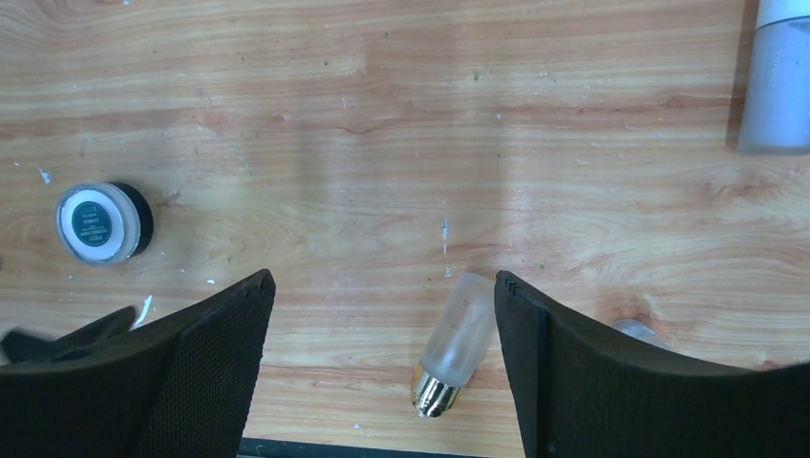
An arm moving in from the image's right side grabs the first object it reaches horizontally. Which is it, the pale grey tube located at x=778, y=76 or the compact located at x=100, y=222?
the pale grey tube
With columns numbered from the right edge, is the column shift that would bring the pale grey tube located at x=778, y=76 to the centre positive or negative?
positive
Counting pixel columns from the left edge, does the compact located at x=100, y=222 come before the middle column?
yes
